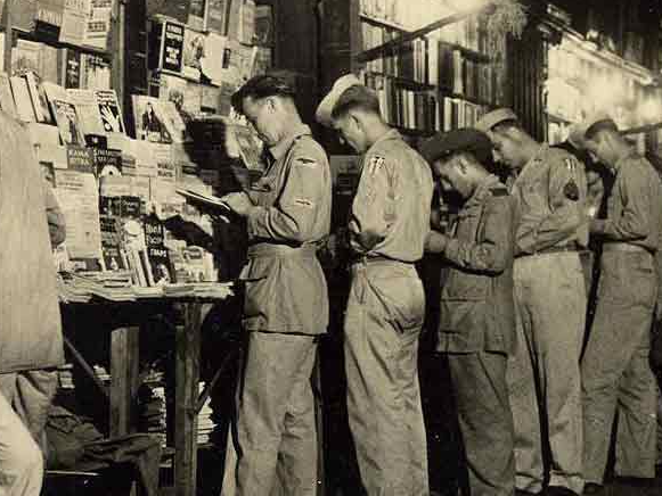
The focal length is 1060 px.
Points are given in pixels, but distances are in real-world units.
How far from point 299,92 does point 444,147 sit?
1.73 meters

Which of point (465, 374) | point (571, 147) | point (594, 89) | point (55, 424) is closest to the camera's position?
point (55, 424)

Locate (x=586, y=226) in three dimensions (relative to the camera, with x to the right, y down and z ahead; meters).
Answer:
(1.45, -0.12, 6.00)

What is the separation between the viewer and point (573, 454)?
576cm

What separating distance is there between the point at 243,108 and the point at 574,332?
2.36 metres

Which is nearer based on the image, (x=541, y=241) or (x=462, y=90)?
(x=541, y=241)

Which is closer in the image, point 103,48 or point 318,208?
point 318,208

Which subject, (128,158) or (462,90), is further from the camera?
(462,90)

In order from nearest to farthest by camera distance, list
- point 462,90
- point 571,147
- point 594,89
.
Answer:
point 571,147
point 462,90
point 594,89

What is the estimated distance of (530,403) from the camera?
5.91 metres

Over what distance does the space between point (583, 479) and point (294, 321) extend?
2.31 m

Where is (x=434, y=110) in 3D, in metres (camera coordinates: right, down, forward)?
(0.84, -1.11, 8.61)

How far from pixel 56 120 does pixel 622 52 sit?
895cm

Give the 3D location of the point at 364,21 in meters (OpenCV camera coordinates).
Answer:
(0.24, -1.67, 7.79)

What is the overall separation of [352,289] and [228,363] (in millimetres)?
668

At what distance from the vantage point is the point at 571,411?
5823mm

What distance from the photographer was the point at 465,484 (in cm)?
540

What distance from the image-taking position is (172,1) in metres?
6.12

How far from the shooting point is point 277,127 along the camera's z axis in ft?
15.6

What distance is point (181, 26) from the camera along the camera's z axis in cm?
614

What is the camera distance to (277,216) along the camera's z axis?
4545mm

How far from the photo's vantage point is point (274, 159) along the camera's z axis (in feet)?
15.6

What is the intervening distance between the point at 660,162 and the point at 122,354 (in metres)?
4.56
